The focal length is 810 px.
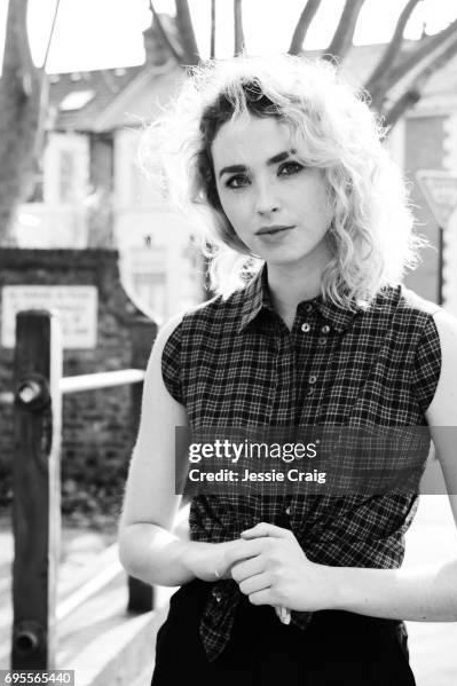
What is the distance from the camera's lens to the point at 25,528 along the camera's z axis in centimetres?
236

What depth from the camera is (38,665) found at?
2340 mm

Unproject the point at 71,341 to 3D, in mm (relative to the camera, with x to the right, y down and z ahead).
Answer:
(-1303, -9, 6759)

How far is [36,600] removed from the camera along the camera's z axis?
2.34 metres

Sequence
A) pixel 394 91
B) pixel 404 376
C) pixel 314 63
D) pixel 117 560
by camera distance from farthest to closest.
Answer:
1. pixel 394 91
2. pixel 117 560
3. pixel 314 63
4. pixel 404 376

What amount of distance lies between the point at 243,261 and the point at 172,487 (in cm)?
50

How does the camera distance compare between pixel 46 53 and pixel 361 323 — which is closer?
pixel 361 323

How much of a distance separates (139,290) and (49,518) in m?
19.9

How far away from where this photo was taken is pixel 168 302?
17923mm

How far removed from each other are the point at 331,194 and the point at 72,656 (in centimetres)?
210

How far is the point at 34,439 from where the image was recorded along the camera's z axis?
7.61ft

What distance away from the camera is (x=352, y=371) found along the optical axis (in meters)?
1.38

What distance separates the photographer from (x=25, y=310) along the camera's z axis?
2.34 m

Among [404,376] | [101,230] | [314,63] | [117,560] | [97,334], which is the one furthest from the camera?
[101,230]

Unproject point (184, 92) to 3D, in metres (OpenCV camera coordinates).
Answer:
(-0.09, -0.53, 1.71)

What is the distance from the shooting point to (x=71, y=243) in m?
20.7

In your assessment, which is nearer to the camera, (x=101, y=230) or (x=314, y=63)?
(x=314, y=63)

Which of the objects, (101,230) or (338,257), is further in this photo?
(101,230)

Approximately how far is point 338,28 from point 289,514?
476 cm

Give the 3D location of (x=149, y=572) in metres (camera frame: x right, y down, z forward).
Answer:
(-0.14, 0.42, 1.48)

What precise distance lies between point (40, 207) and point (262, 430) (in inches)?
849

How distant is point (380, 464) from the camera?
4.47 ft

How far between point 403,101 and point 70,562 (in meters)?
4.40
